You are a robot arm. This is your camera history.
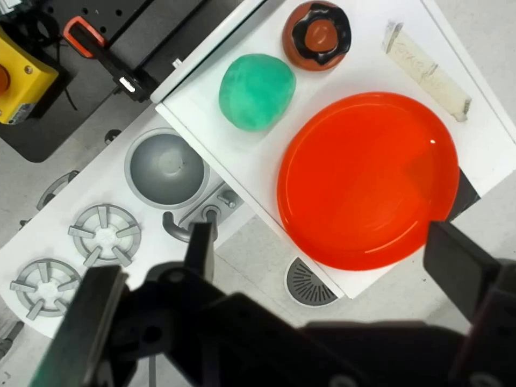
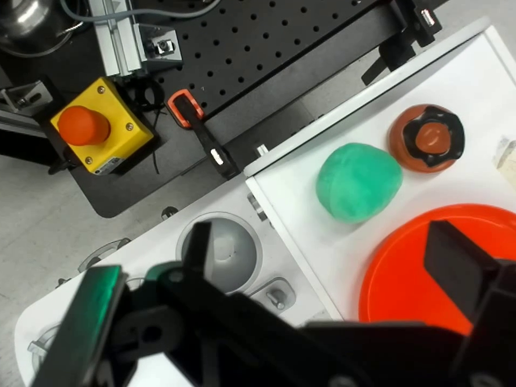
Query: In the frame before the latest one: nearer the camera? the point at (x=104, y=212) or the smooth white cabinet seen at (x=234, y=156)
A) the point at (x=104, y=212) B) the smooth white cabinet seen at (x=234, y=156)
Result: B
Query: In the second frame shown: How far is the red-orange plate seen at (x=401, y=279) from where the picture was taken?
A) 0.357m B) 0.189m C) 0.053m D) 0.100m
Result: A
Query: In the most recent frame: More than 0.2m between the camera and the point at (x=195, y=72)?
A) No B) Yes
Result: B
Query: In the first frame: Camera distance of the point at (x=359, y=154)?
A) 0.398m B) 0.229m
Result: A
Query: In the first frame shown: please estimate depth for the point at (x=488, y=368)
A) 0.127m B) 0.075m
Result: B
